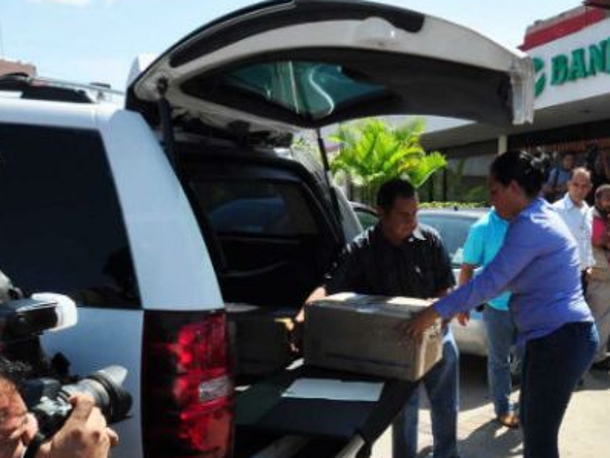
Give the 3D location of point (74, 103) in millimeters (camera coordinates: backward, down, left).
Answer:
(-2382, -444, 811)

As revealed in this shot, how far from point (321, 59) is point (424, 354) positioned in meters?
1.34

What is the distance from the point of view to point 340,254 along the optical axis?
3639 mm

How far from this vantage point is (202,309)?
6.73 ft

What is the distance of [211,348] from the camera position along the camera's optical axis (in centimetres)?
207

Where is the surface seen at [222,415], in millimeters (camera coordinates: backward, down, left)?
(-2095, 616, 269)

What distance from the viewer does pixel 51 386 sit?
1.47m

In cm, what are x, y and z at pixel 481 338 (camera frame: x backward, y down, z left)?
(-536, 97, -156)

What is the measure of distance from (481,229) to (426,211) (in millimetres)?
2288

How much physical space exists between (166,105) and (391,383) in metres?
1.47

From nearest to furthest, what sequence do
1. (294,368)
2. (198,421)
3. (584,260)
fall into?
1. (198,421)
2. (294,368)
3. (584,260)

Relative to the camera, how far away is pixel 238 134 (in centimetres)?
333

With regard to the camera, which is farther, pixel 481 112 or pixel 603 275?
pixel 603 275

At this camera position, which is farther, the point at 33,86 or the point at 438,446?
the point at 438,446

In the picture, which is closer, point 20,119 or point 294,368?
point 20,119

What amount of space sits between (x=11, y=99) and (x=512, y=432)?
3.64m

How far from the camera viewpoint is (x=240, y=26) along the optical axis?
81.7 inches

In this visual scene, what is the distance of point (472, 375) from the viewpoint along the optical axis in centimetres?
563

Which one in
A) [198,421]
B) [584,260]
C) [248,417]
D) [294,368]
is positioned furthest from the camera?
[584,260]

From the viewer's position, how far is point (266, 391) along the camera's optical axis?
2.77m

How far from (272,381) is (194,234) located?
3.42 ft

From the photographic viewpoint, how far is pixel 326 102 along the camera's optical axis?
320 centimetres

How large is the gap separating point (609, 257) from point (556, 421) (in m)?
3.46
